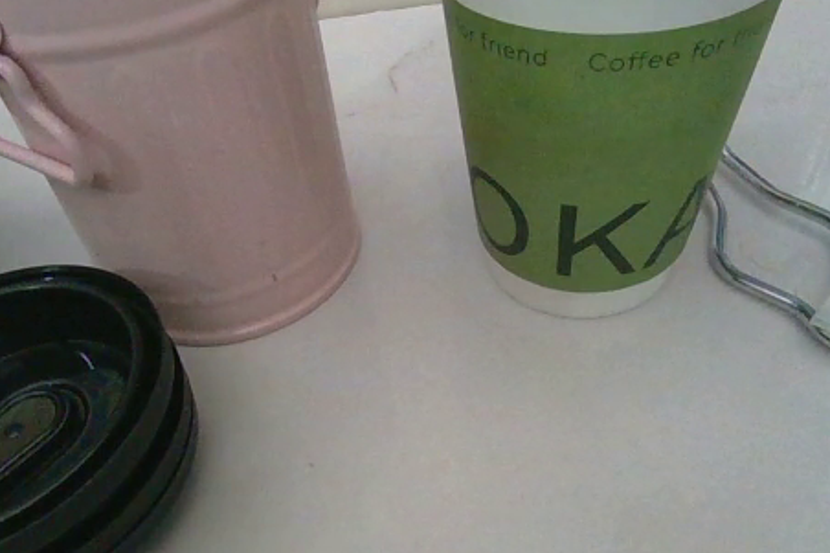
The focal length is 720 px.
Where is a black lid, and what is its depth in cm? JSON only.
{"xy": [10, 434], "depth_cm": 18.6}
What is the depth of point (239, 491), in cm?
19.6
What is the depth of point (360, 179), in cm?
28.3
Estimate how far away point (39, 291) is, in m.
0.194
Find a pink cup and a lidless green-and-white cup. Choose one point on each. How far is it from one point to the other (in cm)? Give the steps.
Pink cup: pixel (160, 78), depth ≈ 16.6 cm
Lidless green-and-white cup: pixel (605, 54), depth ≈ 15.0 cm
Offset in the image plane ≈ 9.8 cm
Depth offset = 16.6 - 15.0 = 1.6 cm
Total distance = sqrt(offset in the image plane^2 + depth offset^2) = sqrt(9.8^2 + 1.6^2) = 9.9 cm
